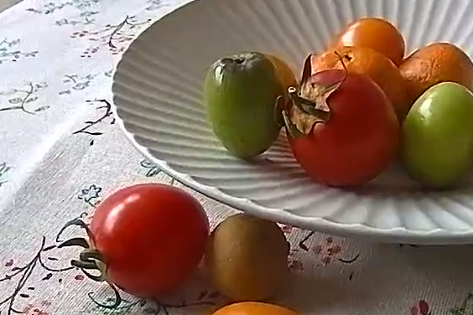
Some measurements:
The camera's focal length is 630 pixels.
Operator: For the shortest reach from an image edge to the red tomato near (341, 118), should the arm enter from the left or right edge?
Robot: right
Operator: Would choosing the orange fruit near (430, 65) be an error if the request was for whichever of the orange fruit near (430, 65) and the red tomato near (341, 118) is further left in the image?
Robot: yes
Operator: In OpenGL-style texture coordinates with v = 0 at the bottom of the image, which has the smaller v, the red tomato near (341, 118) or the orange fruit near (430, 65)?
Robot: the red tomato
